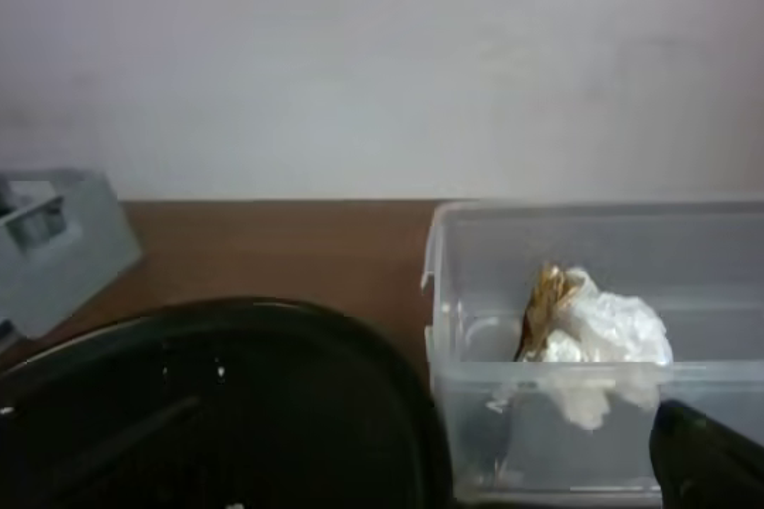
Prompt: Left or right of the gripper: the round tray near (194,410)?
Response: left

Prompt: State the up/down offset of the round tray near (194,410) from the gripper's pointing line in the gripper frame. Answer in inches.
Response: up: 0.3 in

